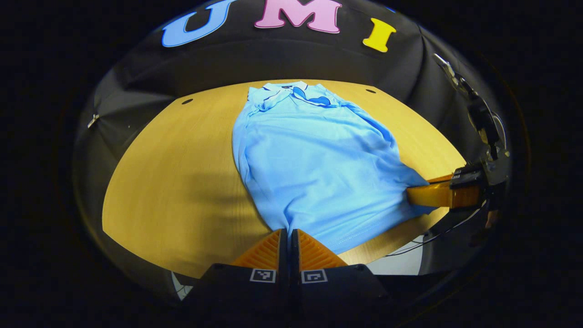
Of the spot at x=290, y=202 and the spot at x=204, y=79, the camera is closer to the spot at x=290, y=202.
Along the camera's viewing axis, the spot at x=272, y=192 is 17.2 centimeters out.
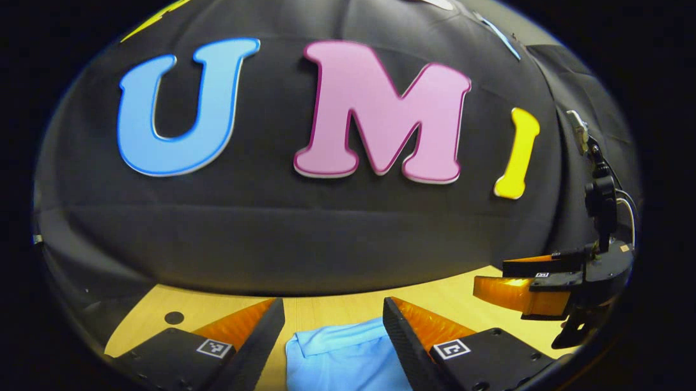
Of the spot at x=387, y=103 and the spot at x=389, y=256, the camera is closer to the spot at x=387, y=103.
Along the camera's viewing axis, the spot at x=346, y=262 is 39.6 centimeters out.
